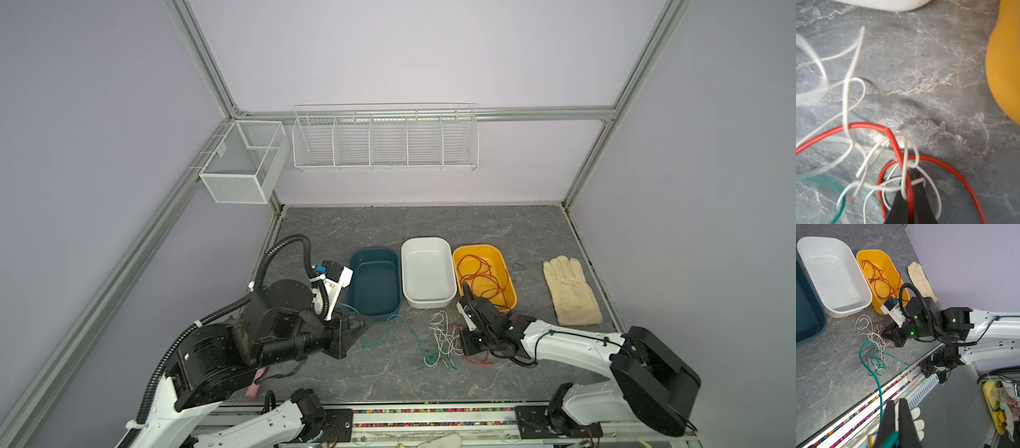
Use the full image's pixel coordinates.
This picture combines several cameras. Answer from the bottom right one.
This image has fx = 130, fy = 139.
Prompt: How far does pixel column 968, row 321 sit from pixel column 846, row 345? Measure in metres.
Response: 0.362 m

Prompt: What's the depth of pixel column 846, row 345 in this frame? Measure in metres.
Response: 0.404 m

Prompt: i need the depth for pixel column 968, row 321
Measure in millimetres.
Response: 353 mm

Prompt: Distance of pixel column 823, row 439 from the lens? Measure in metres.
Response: 0.313 m

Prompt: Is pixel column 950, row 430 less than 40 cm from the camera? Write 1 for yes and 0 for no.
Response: 0

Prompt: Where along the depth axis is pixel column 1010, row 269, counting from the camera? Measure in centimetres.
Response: 61.2 cm

